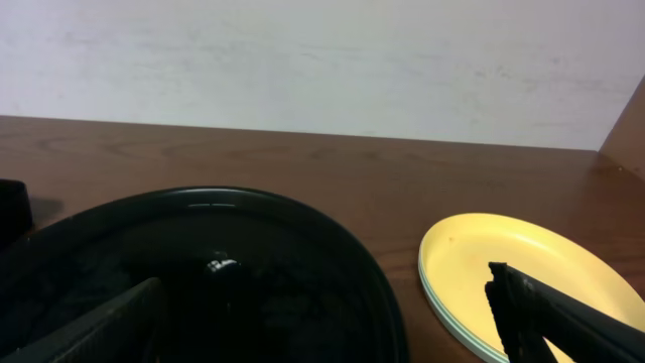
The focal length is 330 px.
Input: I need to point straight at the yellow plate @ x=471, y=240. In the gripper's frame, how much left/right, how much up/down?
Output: Right by 17.0 centimetres and down by 14.4 centimetres.
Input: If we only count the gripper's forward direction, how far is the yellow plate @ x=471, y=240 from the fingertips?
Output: 23.6 centimetres.
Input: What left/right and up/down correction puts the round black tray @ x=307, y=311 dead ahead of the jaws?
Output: Left by 1.1 centimetres and down by 14.9 centimetres.
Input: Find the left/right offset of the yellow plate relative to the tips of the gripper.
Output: Right by 17.0 centimetres.
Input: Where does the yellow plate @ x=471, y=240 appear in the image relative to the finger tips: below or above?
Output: Above.
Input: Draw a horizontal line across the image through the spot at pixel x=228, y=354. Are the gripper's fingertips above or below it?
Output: Above.
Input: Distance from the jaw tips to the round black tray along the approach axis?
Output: 13.8 centimetres.
